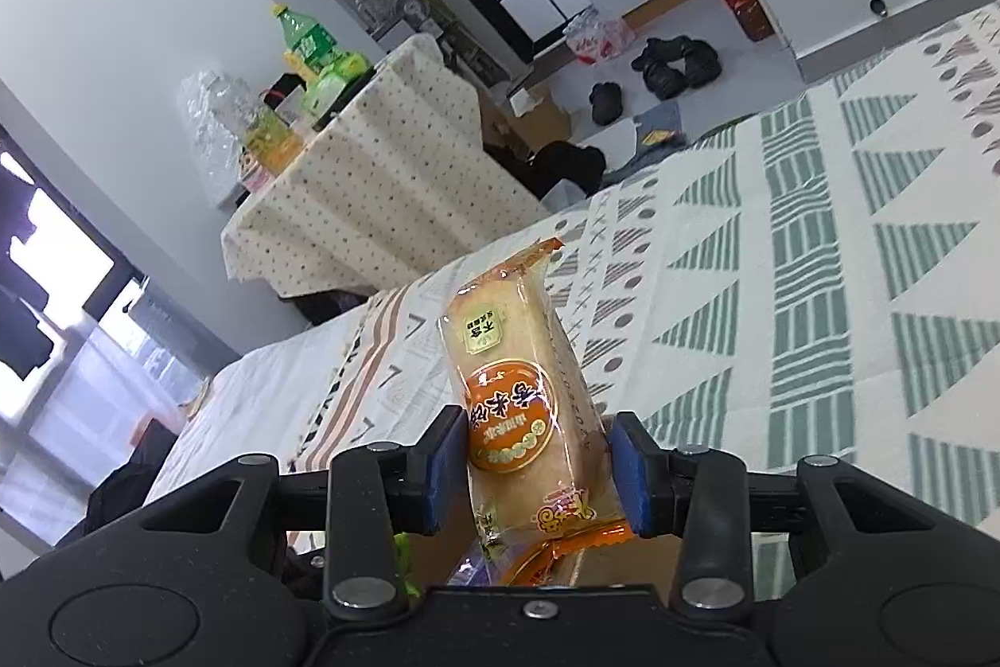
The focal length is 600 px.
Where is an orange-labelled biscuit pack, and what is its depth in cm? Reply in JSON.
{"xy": [538, 445], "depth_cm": 12.3}
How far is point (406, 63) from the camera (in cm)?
95.8
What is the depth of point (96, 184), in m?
1.348
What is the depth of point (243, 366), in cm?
118.1
